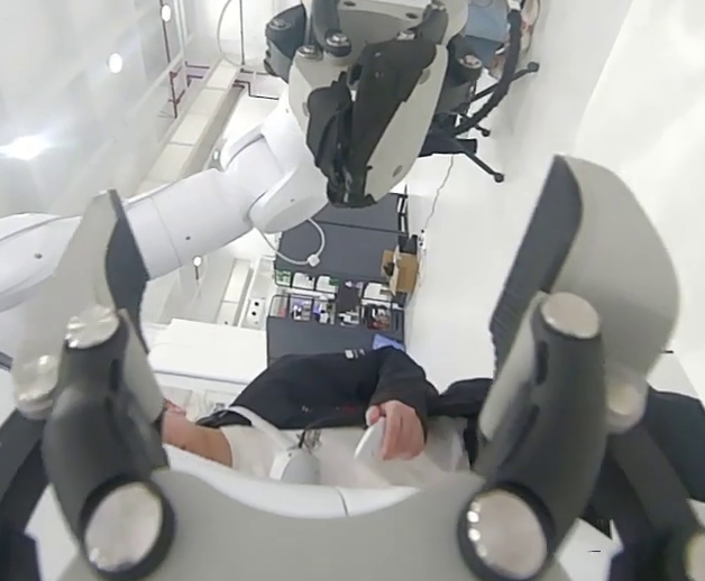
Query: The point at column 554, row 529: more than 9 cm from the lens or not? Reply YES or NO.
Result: NO
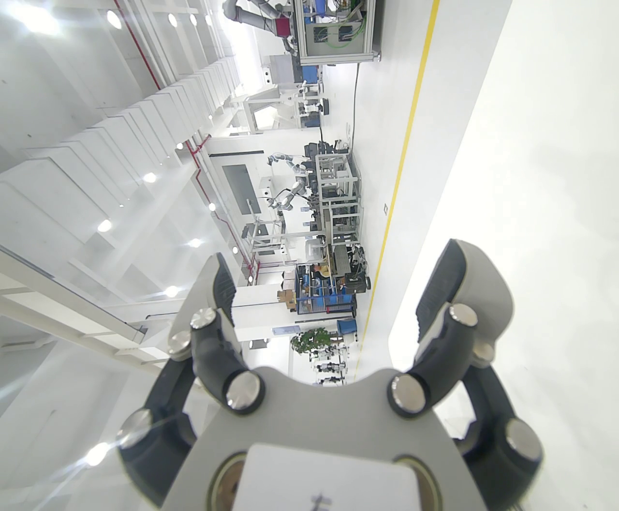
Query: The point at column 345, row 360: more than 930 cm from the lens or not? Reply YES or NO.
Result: NO
